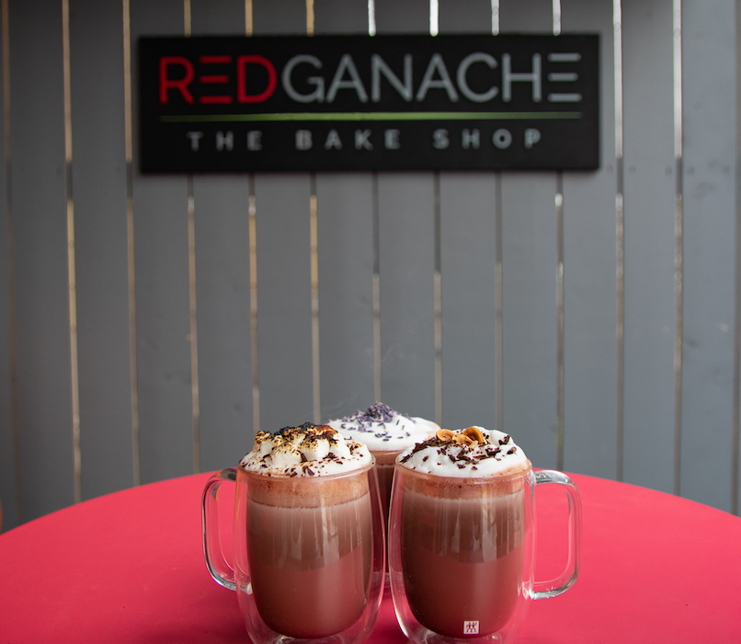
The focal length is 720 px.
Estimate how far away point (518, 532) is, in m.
0.424
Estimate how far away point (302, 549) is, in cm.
41.5
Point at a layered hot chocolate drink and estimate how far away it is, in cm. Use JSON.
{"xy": [463, 530], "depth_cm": 41.6}
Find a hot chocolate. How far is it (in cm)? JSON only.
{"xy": [384, 438], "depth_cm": 48.0}
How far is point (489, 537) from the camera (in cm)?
41.7
